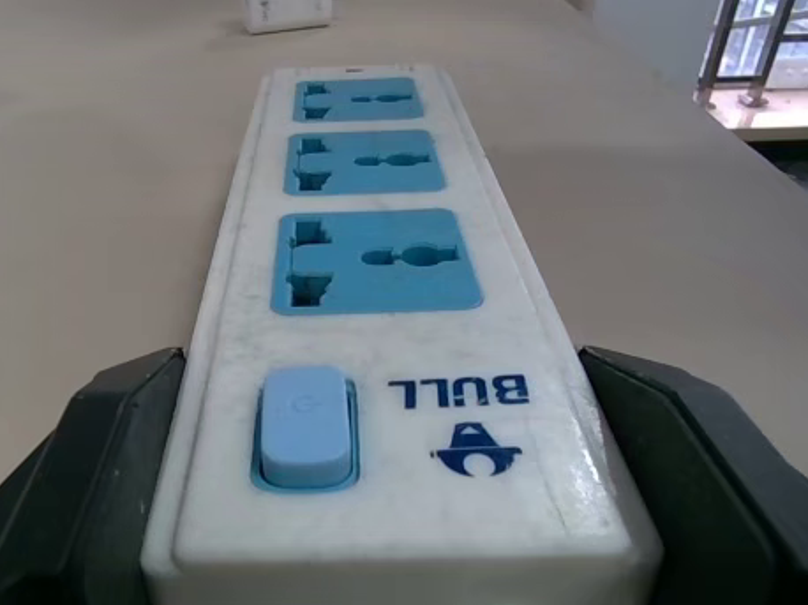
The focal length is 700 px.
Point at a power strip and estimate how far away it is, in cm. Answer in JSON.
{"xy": [399, 505], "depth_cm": 7.7}
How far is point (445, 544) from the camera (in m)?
0.073
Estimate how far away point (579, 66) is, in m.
0.308
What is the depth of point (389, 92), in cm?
19.3
